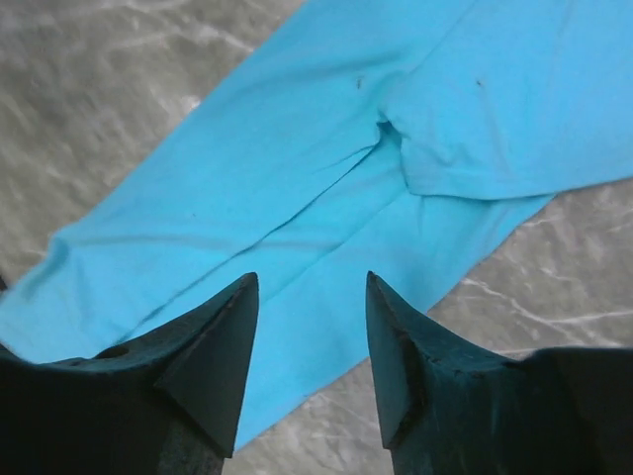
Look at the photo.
Operator: How much distance separates the camera from the point at (x=158, y=53)?
[a] 546 mm
[b] 292 mm
[c] 1912 mm
[d] 1022 mm
Robot: b
Operator: Which of the point at (x=572, y=112) and the point at (x=215, y=376) is the camera farther from?
[a] the point at (x=215, y=376)
[b] the point at (x=572, y=112)
Robot: b
Operator: For this photo, is the point at (x=130, y=123) or the point at (x=539, y=431) closer to the camera?
[a] the point at (x=130, y=123)
[b] the point at (x=539, y=431)
Robot: b
Operator: What is the depth value of the point at (x=496, y=15)?
[a] 489 mm
[b] 251 mm
Robot: b
Operator: Depth estimate for the point at (x=365, y=380), please.
[a] 657 mm
[b] 314 mm
Robot: b
